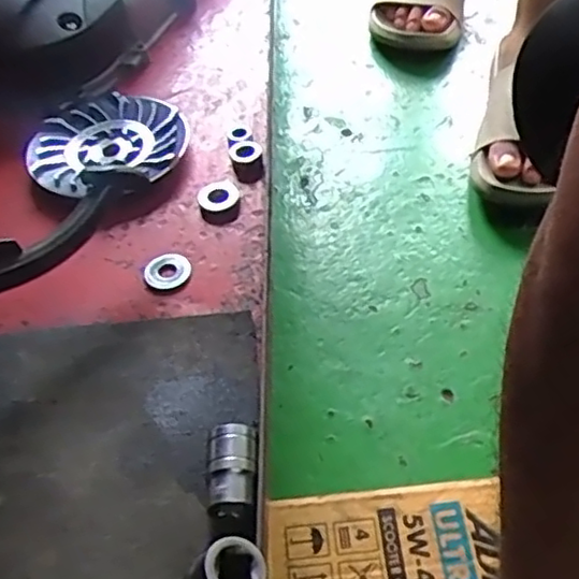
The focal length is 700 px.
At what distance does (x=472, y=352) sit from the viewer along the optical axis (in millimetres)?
558

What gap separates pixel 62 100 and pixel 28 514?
0.35m

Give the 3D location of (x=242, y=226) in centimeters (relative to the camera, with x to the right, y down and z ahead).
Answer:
(-3.2, -4.3, 47.2)

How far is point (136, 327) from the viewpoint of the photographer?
1.376ft

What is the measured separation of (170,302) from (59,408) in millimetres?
92

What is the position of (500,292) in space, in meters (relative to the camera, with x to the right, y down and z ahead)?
(0.180, 0.003, 0.596)

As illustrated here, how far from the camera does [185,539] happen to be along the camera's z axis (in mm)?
323

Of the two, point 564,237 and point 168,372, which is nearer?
point 564,237

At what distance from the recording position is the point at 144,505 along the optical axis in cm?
32.8

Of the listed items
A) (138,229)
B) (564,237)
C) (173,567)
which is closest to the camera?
(564,237)

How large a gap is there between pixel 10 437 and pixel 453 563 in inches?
10.86

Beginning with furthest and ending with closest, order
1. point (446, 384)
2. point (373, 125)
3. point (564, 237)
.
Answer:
point (373, 125) > point (446, 384) > point (564, 237)

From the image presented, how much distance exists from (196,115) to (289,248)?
15.9cm

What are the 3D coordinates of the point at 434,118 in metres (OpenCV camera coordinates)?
(0.157, -0.185, 0.753)

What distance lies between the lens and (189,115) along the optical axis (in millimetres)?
548

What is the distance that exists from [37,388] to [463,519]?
0.913 ft

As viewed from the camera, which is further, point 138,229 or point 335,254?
point 335,254

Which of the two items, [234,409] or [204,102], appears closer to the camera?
[234,409]

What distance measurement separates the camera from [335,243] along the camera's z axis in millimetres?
647

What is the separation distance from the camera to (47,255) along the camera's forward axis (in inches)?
15.15

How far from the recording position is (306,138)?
0.76 m

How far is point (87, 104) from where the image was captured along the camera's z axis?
1.816 feet

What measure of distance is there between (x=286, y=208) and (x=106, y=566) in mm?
434
